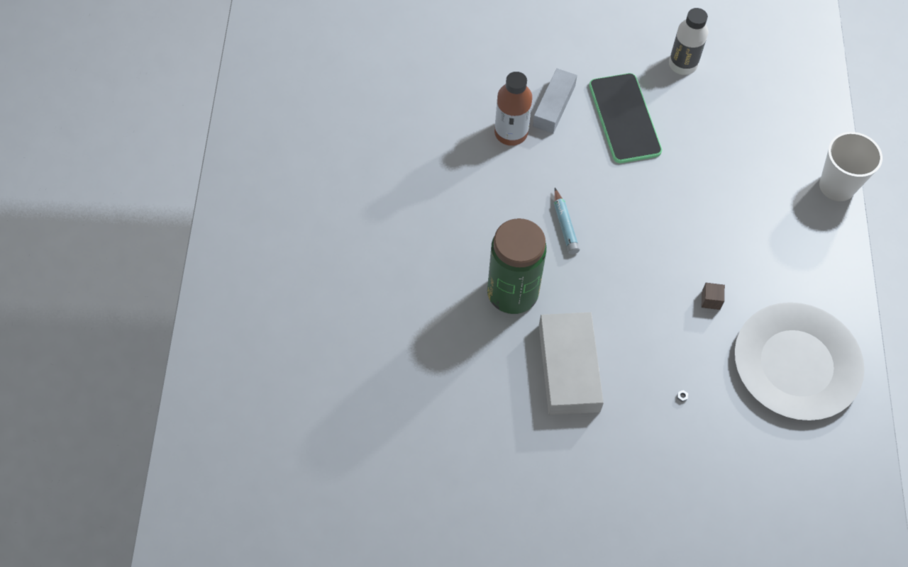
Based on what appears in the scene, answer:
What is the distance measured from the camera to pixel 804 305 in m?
1.63

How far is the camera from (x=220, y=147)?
175.3 centimetres

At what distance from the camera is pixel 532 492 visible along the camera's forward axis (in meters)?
1.51

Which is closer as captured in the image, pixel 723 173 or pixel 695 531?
pixel 695 531

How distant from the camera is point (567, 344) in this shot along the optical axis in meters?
1.58

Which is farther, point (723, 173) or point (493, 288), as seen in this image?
point (723, 173)

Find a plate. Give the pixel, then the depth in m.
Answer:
[799, 361], 1.603 m

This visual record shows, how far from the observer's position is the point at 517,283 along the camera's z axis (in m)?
1.55

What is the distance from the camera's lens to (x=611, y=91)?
180.4cm

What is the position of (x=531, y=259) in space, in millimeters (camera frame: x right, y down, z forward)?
(99, -30, 1505)

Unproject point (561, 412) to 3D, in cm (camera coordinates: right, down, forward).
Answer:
(14.2, 17.0, 155.9)

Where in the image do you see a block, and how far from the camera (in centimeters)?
[713, 295], 162.2 centimeters

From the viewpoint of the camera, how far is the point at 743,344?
1603mm

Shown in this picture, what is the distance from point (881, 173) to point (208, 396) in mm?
1807

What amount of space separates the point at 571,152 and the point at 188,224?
3.851ft

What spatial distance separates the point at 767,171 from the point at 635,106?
0.721 feet

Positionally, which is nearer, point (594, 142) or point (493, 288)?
point (493, 288)

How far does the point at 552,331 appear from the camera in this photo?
158.4 cm

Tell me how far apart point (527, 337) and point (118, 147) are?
4.835 ft
